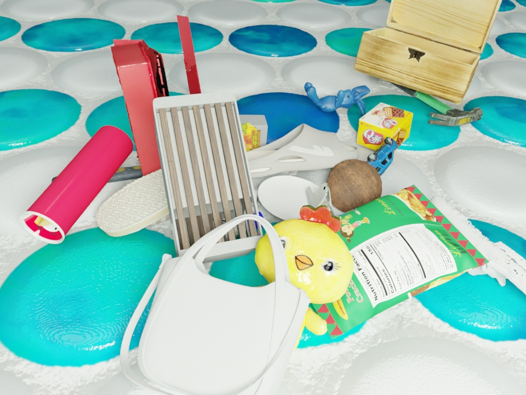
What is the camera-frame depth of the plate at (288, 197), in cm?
89.5
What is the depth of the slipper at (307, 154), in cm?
96.9
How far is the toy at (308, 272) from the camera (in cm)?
67.1
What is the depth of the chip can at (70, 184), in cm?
83.6
